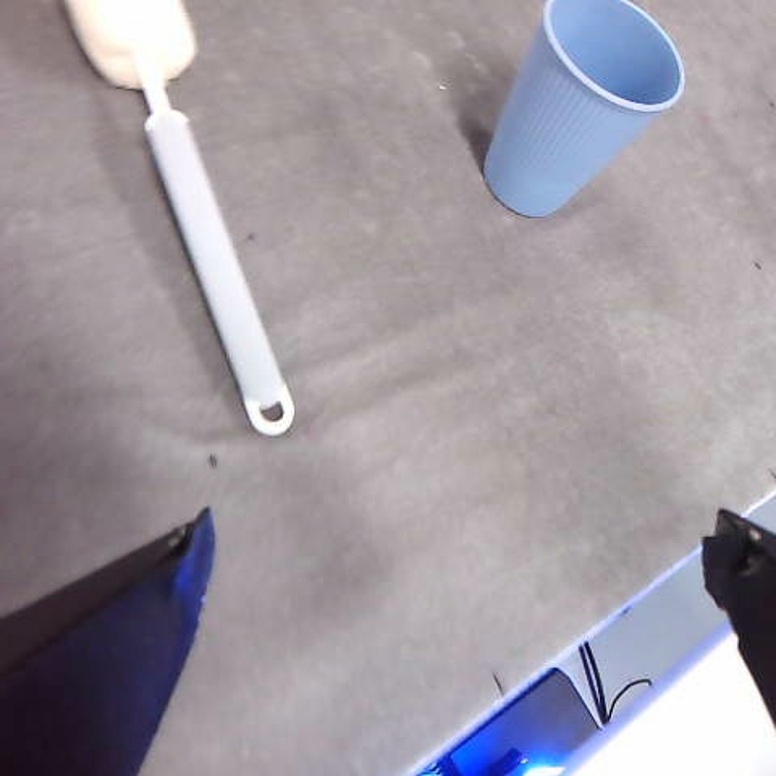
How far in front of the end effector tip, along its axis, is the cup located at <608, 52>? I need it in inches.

around 14.1 inches

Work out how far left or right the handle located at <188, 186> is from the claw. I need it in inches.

5.2 inches left

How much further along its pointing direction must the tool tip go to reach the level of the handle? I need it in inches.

around 9.8 inches

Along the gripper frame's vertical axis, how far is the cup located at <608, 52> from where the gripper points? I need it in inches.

4.1 inches up

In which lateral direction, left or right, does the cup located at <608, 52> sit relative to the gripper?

right

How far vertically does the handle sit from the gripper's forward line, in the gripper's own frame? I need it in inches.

1.5 inches up

